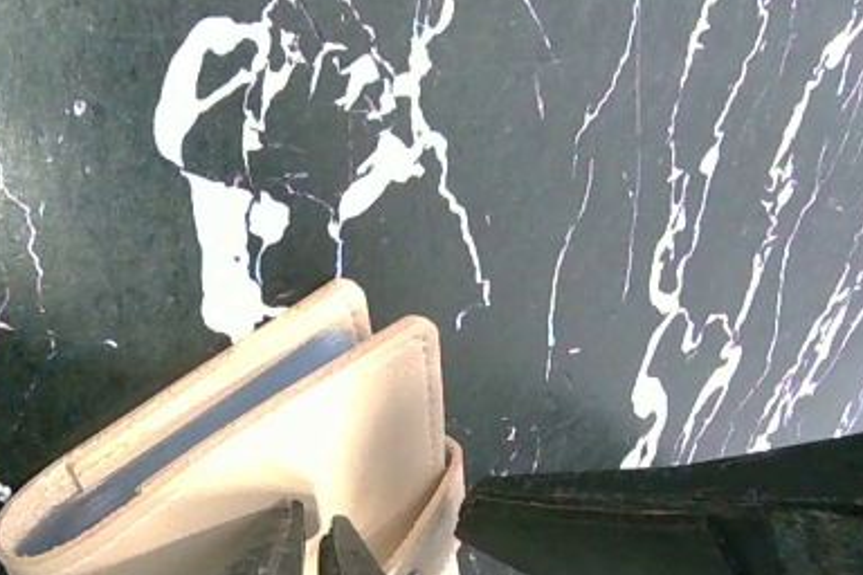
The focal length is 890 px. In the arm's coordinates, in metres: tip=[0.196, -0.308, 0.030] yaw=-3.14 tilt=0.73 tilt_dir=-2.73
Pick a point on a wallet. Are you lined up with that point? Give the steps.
Wallet: at (315, 412)
Spot straight below the gripper: (245, 481)
Offset right in the picture ≈ 0.002 m
Offset up in the picture ≈ 0.024 m
Picture right, in the arm's axes = (cos(yaw), sin(yaw)) = (cos(-3.14), sin(-3.14)) = (-1.000, -0.002)
Picture up, in the arm's axes = (-sin(yaw), cos(yaw)) = (0.002, -1.000)
Move = offset right · picture right + offset up · picture up = 0.002 · (-1.000, -0.002) + 0.024 · (0.002, -1.000) = (-0.002, -0.024) m
Goal = tip + move = (0.196, -0.308) + (-0.002, -0.024) = (0.194, -0.332) m
Length of the move = √((-0.002)² + (-0.024)²) = 0.024 m
Lined up (within 0.02 m)? 0.024 ≥ 0.02, so no
